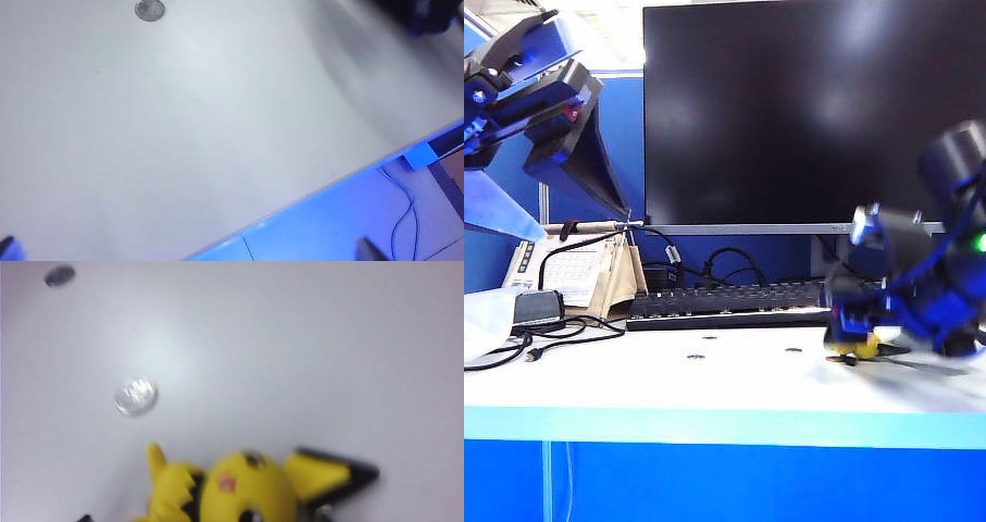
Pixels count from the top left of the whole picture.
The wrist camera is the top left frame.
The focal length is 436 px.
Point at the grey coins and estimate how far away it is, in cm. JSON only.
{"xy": [150, 11], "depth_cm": 28.2}
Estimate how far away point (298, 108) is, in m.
0.264
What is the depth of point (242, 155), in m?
0.243
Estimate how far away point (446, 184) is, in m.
1.078
